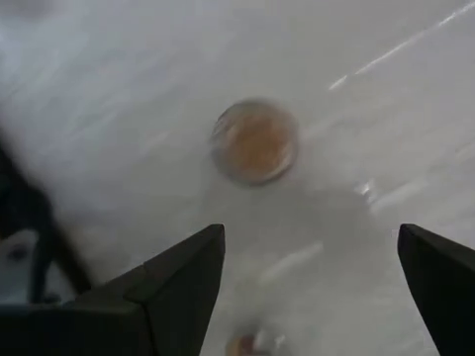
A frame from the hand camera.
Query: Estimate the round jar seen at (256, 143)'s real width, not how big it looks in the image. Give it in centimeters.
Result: 5.2 cm
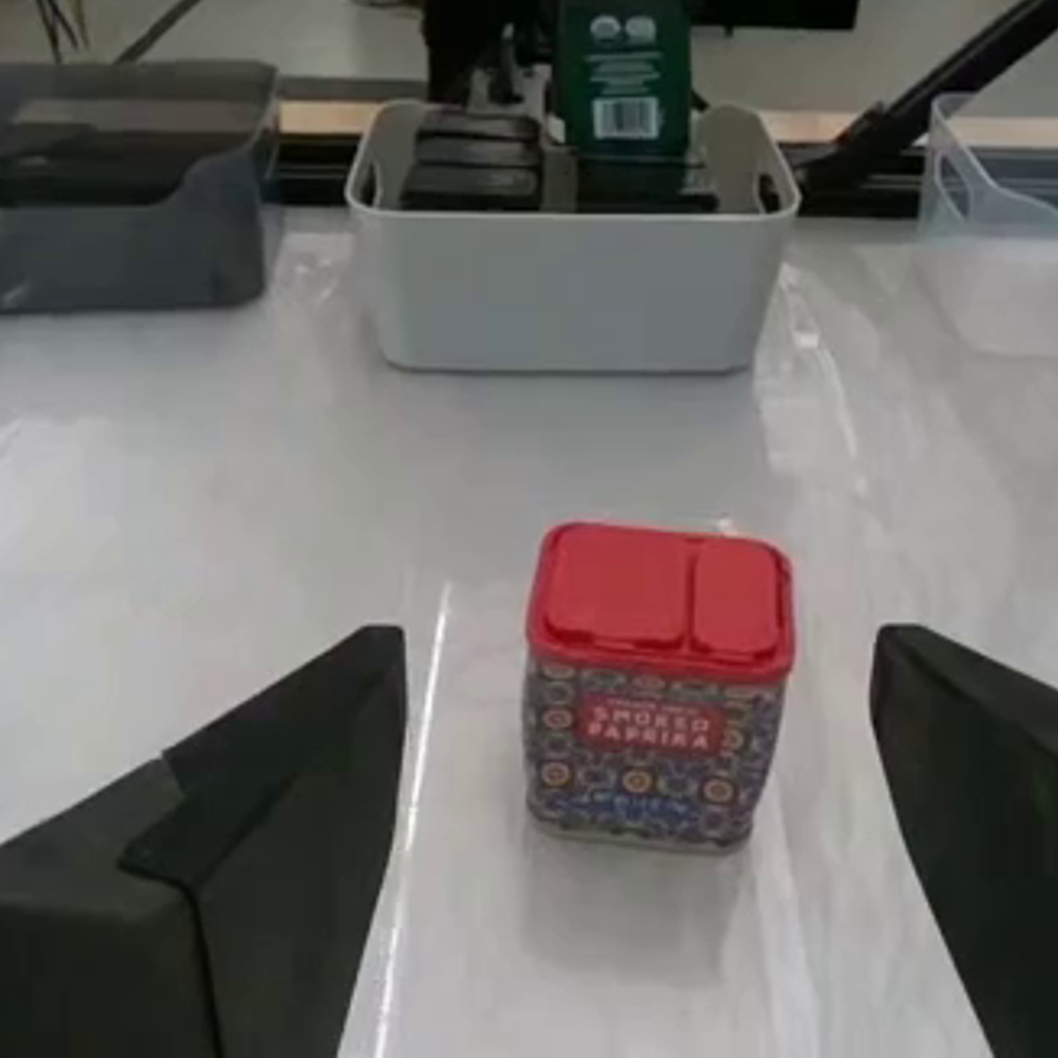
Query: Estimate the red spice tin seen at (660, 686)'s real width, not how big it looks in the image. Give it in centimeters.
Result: 6.2 cm
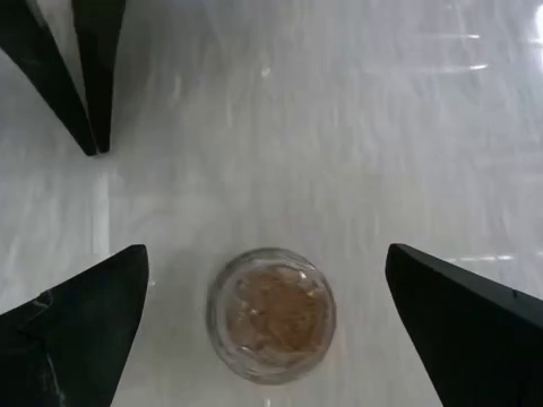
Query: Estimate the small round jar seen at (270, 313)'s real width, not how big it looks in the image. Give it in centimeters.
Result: 5.7 cm
